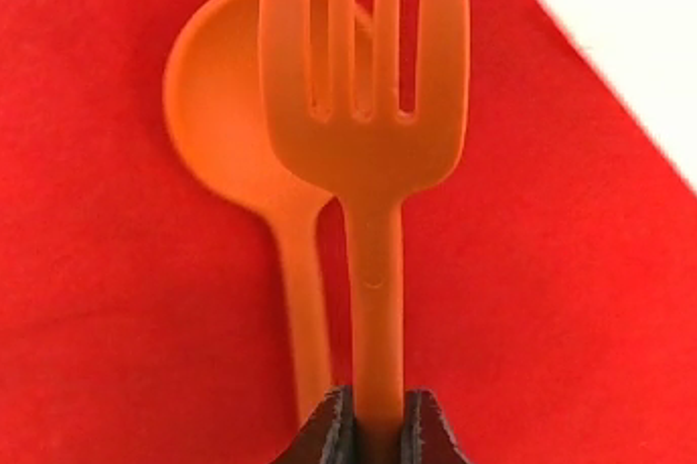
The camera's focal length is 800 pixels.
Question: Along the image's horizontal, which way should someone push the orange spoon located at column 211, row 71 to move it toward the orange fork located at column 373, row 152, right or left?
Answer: right

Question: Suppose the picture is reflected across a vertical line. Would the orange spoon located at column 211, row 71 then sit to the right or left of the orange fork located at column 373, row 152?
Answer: right

